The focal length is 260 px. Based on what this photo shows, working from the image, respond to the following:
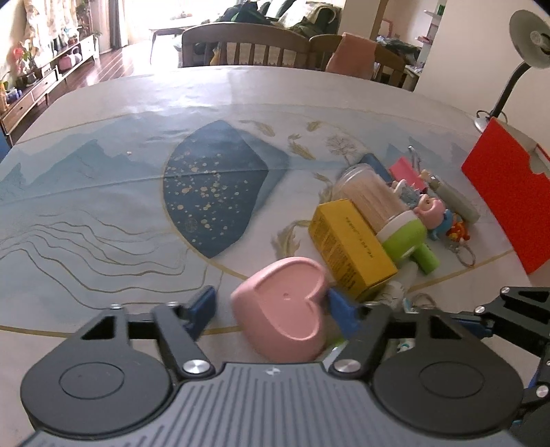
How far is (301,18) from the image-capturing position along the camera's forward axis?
1.477 meters

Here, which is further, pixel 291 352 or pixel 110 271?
pixel 110 271

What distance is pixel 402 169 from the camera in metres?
0.256

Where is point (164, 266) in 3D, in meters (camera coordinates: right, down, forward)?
(-0.076, 0.026, 0.171)

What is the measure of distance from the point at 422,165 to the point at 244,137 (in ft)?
0.779

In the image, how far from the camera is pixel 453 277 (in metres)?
0.197

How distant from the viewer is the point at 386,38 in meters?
2.490

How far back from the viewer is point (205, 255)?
0.182 metres

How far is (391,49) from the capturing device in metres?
2.410

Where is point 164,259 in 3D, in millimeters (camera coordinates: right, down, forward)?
(-78, 21, 175)

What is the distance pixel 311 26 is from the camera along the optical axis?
139.1 cm

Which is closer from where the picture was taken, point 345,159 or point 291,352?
point 291,352

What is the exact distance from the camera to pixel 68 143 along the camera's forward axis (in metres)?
0.243

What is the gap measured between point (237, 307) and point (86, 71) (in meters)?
3.972

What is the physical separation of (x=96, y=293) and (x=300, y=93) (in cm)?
38.6

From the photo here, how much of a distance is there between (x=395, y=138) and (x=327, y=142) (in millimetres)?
127

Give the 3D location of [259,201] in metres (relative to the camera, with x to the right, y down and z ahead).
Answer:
(-0.011, -0.025, 0.220)

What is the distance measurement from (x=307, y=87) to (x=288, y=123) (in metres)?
0.148

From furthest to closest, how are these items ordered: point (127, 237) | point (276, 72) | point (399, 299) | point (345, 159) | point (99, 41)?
point (99, 41), point (276, 72), point (345, 159), point (127, 237), point (399, 299)

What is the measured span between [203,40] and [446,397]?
38.54 inches

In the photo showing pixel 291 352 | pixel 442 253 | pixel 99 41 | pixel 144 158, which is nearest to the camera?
pixel 291 352

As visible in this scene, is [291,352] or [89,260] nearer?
[291,352]

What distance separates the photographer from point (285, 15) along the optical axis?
1741 mm
